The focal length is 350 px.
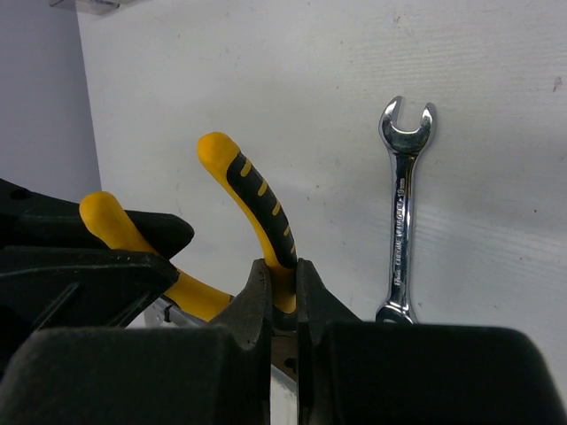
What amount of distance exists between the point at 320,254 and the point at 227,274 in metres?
0.148

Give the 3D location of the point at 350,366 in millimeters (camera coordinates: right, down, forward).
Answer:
(6, 14, 32)

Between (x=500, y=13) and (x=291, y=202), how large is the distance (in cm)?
19.8

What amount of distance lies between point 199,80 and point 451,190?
279 mm

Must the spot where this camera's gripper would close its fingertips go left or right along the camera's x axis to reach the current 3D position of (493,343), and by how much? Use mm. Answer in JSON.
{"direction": "right", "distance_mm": 22}

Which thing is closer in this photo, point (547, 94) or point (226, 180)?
point (226, 180)

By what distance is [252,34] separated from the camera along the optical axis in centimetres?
30.7

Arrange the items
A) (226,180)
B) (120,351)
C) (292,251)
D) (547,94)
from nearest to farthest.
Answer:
(120,351) → (226,180) → (292,251) → (547,94)

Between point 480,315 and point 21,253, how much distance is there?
0.825ft

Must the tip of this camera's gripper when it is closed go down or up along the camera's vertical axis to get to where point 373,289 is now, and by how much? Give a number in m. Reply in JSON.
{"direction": "down", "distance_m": 0.037}

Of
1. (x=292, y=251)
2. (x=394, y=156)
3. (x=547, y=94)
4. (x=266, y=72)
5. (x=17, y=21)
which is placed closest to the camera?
(x=292, y=251)

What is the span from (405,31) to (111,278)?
0.220 metres

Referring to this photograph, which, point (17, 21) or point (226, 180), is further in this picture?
point (17, 21)

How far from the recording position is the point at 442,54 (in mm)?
210

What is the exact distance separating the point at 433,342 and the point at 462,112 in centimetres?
21.1

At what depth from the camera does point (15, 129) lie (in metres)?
0.551

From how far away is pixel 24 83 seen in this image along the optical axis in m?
0.545

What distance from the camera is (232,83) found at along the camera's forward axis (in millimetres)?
337

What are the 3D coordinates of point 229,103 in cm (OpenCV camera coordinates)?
(-5.7, -11.1, 34.5)

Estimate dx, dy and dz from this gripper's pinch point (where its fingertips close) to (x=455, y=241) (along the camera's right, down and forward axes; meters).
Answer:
(0.112, -0.006, 0.079)

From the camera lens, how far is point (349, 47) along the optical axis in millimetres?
249

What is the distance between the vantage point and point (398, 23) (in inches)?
8.78

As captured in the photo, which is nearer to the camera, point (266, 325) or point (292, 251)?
point (266, 325)

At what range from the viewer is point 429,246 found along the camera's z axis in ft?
0.790

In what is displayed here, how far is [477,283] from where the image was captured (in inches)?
8.82

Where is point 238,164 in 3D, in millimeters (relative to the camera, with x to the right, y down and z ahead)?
(-15, -15, 104)

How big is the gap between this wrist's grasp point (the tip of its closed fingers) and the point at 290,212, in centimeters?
17.5
